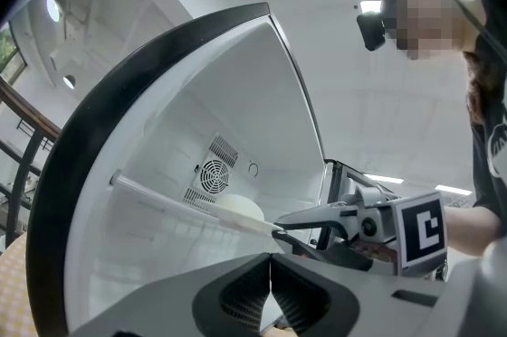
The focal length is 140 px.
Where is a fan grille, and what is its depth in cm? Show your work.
Location: (214, 172)
Endpoints: (214, 160), (214, 193)
Span in pixels = 193 − 160 = 33 px
Physical span ≈ 7.9 cm
Distance = focal length × physical span ÷ span in pixels = 140 × 7.9 ÷ 33 = 33.5 cm
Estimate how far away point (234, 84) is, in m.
0.206
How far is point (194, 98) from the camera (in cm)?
24.2
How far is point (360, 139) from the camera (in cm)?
280.7
